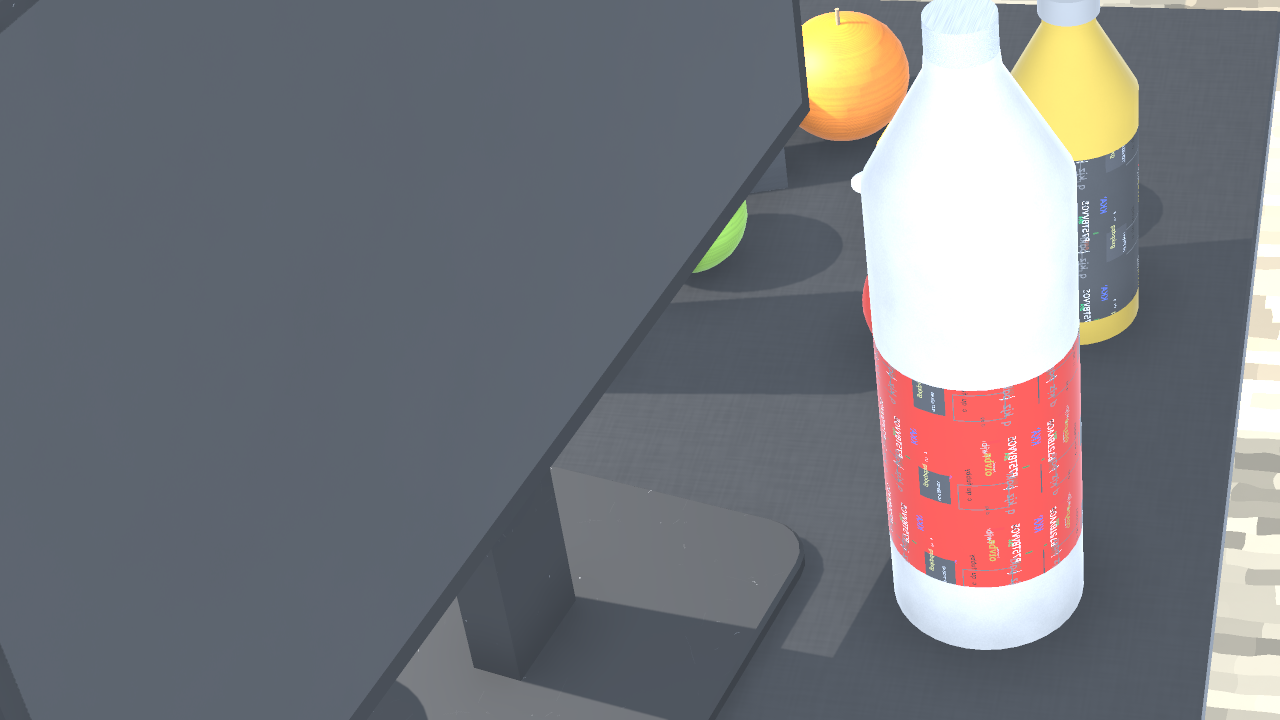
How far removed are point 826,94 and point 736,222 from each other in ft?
0.369

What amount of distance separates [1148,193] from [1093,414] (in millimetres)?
189

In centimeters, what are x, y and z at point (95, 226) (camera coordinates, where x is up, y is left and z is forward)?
(4.2, 17.0, 78.5)

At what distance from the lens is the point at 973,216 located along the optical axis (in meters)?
0.991

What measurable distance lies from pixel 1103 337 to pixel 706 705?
0.319 metres

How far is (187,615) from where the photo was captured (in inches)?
34.41

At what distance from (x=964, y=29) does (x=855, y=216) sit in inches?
17.34

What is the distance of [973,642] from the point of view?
113.9 cm

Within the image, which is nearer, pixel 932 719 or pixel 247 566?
pixel 247 566

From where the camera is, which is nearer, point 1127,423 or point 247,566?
point 247,566

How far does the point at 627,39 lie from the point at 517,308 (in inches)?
5.26

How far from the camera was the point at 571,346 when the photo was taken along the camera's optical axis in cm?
110.3

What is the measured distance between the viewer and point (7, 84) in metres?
0.734

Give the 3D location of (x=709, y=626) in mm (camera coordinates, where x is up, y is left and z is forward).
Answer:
(-123, -32, 1159)

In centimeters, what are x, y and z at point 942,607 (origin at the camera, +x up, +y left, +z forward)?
(-11.2, -13.7, 113.2)

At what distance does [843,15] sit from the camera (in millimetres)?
1440

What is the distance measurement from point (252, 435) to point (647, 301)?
0.315m

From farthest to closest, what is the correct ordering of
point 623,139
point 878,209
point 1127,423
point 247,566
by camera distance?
point 1127,423
point 623,139
point 878,209
point 247,566

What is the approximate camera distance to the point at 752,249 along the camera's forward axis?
1395 mm

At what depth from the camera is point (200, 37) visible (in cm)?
81.4

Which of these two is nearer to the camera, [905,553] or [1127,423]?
[905,553]

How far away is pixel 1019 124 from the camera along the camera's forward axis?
991mm

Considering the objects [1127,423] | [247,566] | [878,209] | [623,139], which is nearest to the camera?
[247,566]
